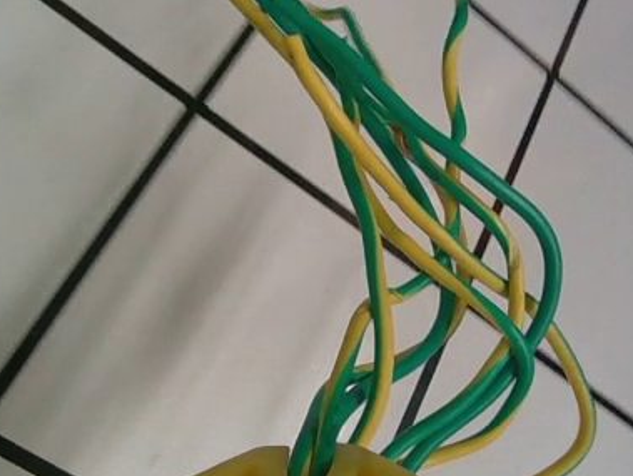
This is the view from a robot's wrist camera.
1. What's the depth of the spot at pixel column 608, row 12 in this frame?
Approx. 27.4 centimetres
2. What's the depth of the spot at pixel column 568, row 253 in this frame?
Approx. 23.5 centimetres
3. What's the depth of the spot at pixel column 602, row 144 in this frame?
Approx. 25.4 centimetres
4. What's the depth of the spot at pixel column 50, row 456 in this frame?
Approx. 15.0 centimetres
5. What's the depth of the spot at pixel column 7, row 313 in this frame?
Approx. 15.2 centimetres
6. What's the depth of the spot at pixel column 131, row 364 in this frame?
Approx. 16.2 centimetres
